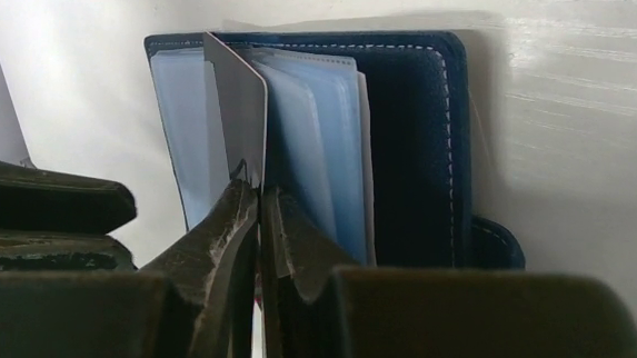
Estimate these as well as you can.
By how much, and which way, is the card holder located at x=411, y=62 off to the side of the gripper? Give it in cm. Right: 3.4 centimeters
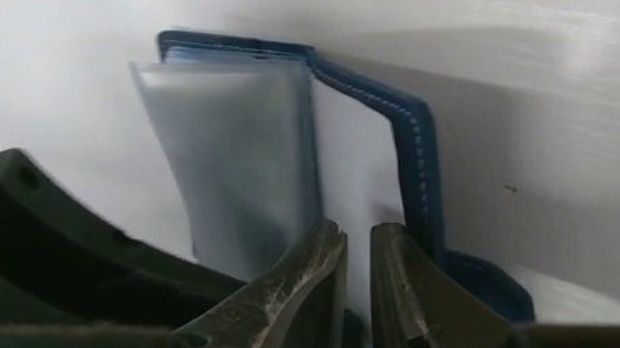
By how much, and which way, is the card holder located at x=360, y=142 off to the side of the gripper? Give it in cm. Right: 0.1 centimeters
